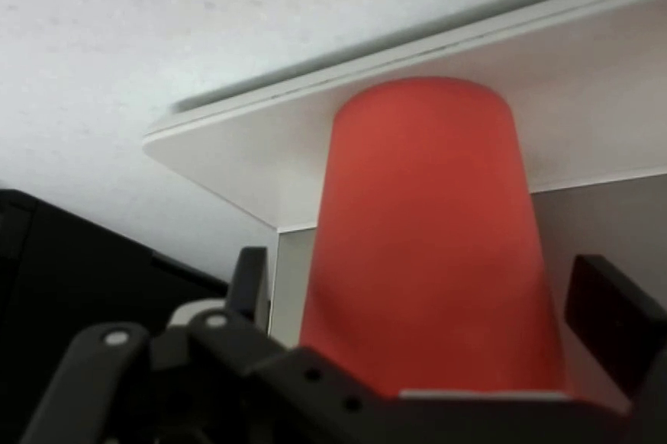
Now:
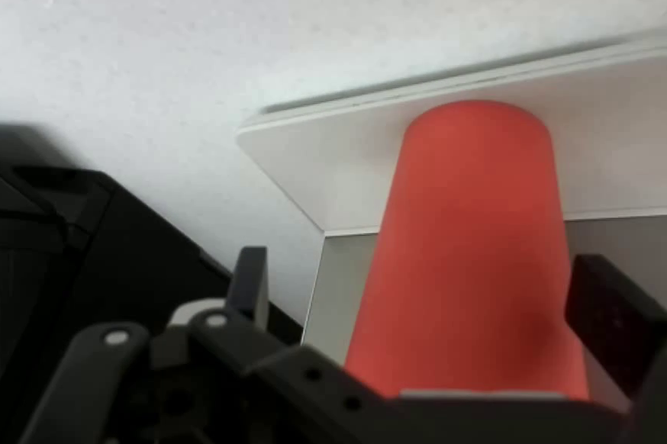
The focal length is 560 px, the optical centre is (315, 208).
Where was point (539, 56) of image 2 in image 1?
[497, 7]
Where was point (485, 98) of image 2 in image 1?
[435, 72]
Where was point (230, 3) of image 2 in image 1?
out of view
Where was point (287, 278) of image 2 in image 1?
hidden
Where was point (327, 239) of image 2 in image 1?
[281, 235]
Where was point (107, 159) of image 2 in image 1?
[15, 176]
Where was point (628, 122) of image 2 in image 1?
[617, 79]
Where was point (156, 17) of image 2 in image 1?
[8, 15]
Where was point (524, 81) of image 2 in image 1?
[481, 46]
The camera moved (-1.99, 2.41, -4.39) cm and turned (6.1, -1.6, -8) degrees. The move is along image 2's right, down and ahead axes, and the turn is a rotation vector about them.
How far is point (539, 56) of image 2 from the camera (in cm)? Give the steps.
Same point in image 1: (497, 7)
Lens distortion: small
With the camera's turn undone = (497, 7) rotated by (-6.1, 1.6, 8) degrees = (531, 98)
Disparity in y = 98 - 56 = 42 px
Pixels from centre = 98 - 208 = -110 px
Depth = (focal length * move down - pixels from centre * move ahead) / disparity = (560 * 2.41 - (-110) * (-4.39)) / 42 = (1349.6 - 482.9) / 42 = 866.7 / 42 = 20.6 cm
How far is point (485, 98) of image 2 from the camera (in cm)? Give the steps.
Same point in image 1: (435, 72)
Lens distortion: small
With the camera's turn undone = (435, 72) rotated by (-6.1, 1.6, 8) degrees = (463, 152)
Disparity in y = 152 - 98 = 54 px
Pixels from centre = 152 - 208 = -56 px
Depth = (focal length * move down - pixels from centre * move ahead) / disparity = (560 * 2.41 - (-56) * (-4.39)) / 54 = (1349.6 - 245.84) / 54 = 1103.76 / 54 = 20.4 cm
